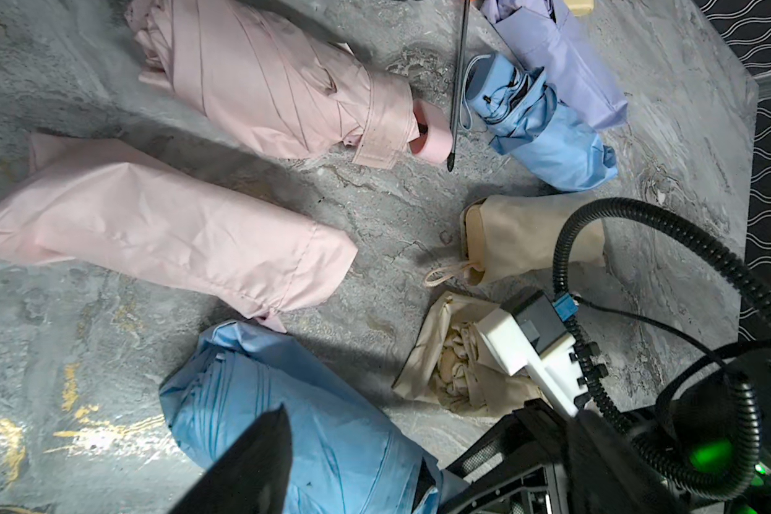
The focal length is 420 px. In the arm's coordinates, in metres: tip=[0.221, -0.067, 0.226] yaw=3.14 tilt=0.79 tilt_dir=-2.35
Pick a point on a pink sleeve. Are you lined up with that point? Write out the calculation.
Pink sleeve: pixel (155, 230)
Spot straight below the gripper: (251, 313)
Error right in the picture ≈ -0.049 m
Error up in the picture ≈ 0.046 m
Picture right, in the arm's axes = (cos(yaw), sin(yaw)) = (cos(3.14), sin(3.14)) = (-1.000, 0.002)
Picture up, in the arm's axes = (-sin(yaw), cos(yaw)) = (-0.002, -1.000)
Move = error right · picture right + error up · picture up = -0.049 · (-1.000, 0.002) + 0.046 · (-0.002, -1.000) = (0.049, -0.046) m
Target = tip + move = (0.221, -0.067) + (0.049, -0.046) = (0.270, -0.113) m
Length of the move = √(0.049² + (-0.046)²) = 0.067 m
Lined up (within 0.02 m)? 0.067 ≥ 0.02, so no
